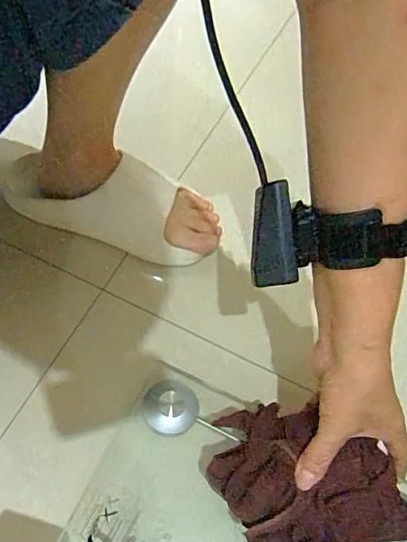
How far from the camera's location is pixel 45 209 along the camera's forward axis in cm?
54.4

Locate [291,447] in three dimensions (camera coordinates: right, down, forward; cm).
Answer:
(7.0, 14.0, 35.3)

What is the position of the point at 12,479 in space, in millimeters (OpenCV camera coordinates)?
(-187, 201, 398)

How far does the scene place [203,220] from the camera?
558mm

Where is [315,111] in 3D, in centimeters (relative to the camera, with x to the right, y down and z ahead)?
(6.6, -9.4, 32.8)

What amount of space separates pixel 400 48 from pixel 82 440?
1.251ft

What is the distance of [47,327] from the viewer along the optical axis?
1.638 ft

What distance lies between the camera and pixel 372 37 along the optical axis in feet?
0.96

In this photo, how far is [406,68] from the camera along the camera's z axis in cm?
28.9

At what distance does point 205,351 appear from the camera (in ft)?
1.63

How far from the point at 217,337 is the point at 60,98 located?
279 mm

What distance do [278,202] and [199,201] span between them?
9.50 inches

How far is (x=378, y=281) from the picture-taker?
1.062 ft

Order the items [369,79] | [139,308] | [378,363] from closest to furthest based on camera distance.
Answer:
[369,79] → [378,363] → [139,308]

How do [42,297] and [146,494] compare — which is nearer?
[146,494]

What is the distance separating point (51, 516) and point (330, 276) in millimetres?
322

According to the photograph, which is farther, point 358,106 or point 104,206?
point 104,206

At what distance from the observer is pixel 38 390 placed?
45.3 cm

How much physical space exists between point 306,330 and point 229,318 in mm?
84

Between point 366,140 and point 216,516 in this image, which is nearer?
point 366,140

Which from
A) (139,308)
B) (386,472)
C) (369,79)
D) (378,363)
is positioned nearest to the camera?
(369,79)

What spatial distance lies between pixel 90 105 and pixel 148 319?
0.701 feet

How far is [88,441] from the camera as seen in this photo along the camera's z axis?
426 mm
